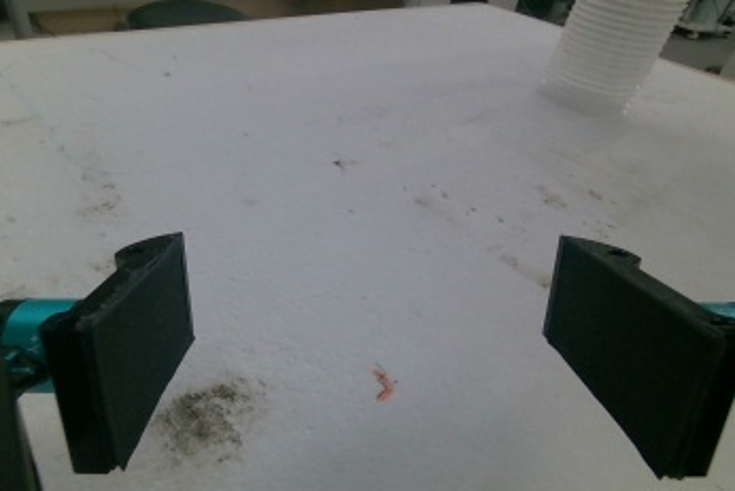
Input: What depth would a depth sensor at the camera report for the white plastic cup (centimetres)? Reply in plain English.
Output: That's 32.9 cm.
